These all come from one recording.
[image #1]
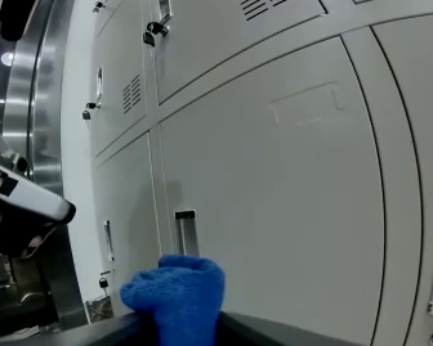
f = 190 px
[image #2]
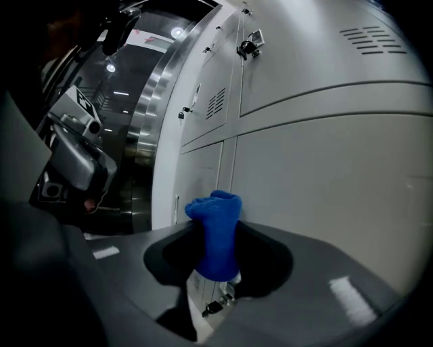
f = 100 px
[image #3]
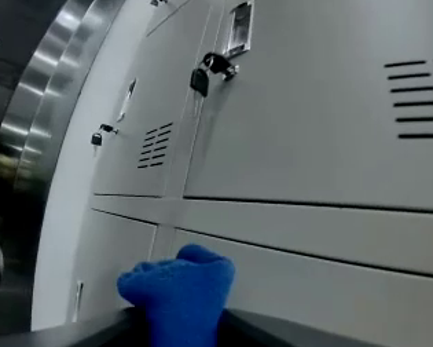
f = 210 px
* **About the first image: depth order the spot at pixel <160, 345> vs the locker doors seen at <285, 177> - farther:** the locker doors seen at <285, 177>
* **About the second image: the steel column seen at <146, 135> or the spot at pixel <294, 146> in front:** the spot at pixel <294, 146>
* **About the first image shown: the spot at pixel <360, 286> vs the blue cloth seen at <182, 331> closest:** the blue cloth seen at <182, 331>
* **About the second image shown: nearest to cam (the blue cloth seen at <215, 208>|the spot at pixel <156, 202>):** the blue cloth seen at <215, 208>
